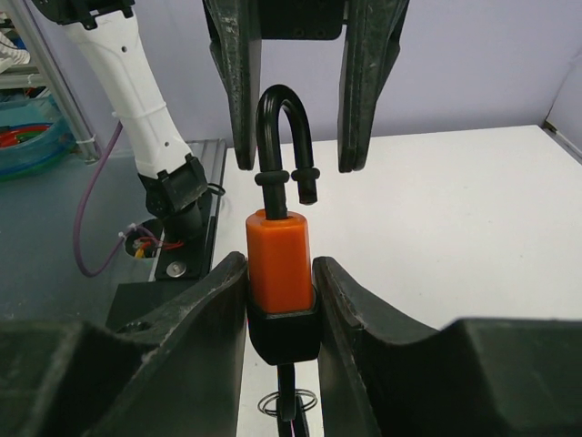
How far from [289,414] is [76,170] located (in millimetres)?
800

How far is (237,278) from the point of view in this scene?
11.1 centimetres

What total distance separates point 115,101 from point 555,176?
2.482ft

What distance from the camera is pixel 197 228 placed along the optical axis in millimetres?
586

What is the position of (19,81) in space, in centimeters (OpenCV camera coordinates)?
(-80.6, -40.2, 105.8)

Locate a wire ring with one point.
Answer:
(312, 394)

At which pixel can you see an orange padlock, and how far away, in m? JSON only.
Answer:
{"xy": [279, 257], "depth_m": 0.107}

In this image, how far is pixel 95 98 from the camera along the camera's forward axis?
725 mm

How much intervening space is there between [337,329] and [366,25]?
0.091 metres

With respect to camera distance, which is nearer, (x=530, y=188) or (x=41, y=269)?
(x=41, y=269)

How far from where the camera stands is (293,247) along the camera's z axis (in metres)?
0.107

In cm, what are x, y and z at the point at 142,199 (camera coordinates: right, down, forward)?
(-28.3, -3.1, 68.7)

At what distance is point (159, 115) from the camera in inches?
17.92

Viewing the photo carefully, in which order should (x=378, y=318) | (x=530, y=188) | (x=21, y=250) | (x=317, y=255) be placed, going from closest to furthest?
1. (x=378, y=318)
2. (x=317, y=255)
3. (x=21, y=250)
4. (x=530, y=188)

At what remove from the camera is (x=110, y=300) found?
519 mm

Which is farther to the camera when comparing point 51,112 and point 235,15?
point 51,112

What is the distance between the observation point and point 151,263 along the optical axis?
0.570 metres

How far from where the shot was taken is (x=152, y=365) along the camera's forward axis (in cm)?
4.7
